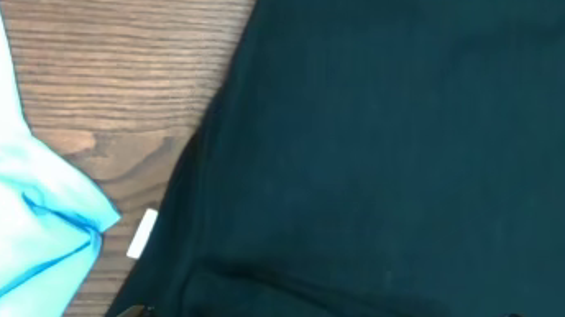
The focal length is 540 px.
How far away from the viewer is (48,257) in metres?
0.273

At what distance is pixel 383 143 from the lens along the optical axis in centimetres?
28.5

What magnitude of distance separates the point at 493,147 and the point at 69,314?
0.240m

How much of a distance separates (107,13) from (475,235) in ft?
0.760

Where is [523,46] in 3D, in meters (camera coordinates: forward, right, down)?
(0.289, 0.136, -0.063)

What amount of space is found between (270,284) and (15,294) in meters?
0.124

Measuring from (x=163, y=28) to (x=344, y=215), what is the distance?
13.9cm

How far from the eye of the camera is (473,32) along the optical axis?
287mm

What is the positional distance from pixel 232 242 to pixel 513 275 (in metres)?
0.154

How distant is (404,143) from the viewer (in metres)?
0.285

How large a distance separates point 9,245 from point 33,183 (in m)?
0.032

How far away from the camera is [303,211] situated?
0.923ft

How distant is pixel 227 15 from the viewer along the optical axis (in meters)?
0.293

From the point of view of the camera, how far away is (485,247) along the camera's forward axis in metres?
0.284

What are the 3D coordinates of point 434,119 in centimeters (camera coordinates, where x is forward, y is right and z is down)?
(28.6, 8.4, -2.2)

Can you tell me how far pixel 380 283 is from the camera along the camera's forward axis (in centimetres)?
28.2

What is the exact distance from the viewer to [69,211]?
0.278 meters

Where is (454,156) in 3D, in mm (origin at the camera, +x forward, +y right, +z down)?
(286, 95, -1)
